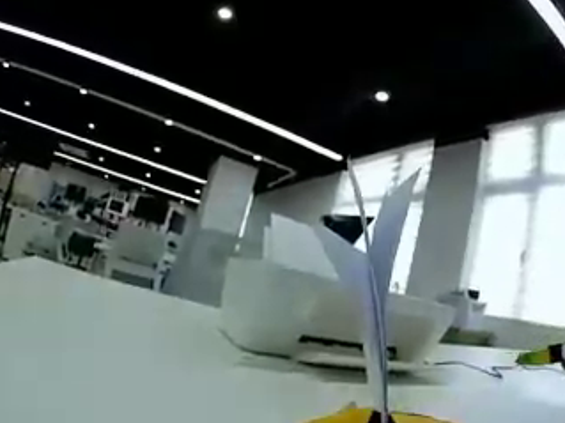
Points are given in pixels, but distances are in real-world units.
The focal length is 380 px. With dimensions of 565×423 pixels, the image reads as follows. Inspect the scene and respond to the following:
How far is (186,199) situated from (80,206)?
6.944 ft

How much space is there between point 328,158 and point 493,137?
2705 mm

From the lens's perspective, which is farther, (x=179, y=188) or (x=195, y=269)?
(x=179, y=188)

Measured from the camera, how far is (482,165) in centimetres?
302.8

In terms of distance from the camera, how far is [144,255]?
2.950 metres

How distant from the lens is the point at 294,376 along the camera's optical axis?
1.586 feet

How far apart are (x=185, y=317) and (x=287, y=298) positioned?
1.057 ft

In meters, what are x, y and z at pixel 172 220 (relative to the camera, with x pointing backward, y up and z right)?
(-6.280, -0.127, -1.921)

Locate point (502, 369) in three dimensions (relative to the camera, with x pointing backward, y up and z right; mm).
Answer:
(-852, -451, 605)

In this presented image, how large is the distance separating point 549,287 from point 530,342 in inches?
16.78

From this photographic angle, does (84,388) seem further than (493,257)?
No

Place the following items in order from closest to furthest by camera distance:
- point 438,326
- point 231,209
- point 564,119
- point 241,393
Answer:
point 241,393, point 438,326, point 564,119, point 231,209

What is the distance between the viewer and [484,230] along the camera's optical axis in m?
2.801

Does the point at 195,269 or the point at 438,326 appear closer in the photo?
the point at 438,326

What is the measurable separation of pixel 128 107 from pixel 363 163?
11.840 ft

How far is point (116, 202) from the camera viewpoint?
6.497 meters

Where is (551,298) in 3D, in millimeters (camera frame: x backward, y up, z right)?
(-2039, -596, 1843)

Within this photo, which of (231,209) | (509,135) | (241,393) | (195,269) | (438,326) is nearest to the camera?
(241,393)

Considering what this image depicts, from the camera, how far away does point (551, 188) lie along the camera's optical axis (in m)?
2.306

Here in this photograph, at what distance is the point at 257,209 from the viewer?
6.836m

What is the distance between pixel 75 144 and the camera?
6.240m

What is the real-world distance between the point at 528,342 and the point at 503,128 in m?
1.963

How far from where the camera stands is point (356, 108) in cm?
407.0
